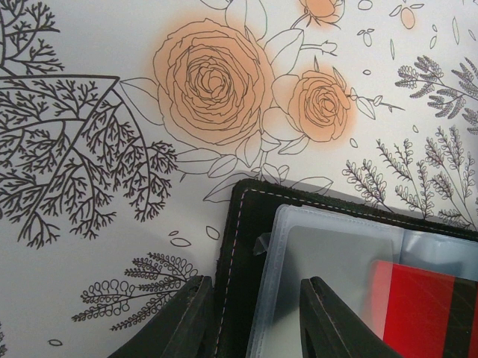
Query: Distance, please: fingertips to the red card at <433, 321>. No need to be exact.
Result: It's 7 cm.
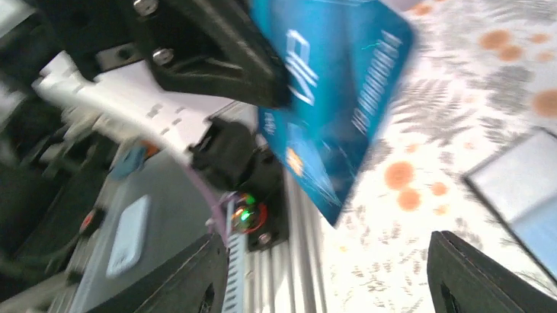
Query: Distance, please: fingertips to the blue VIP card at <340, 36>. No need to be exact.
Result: It's 6 cm.
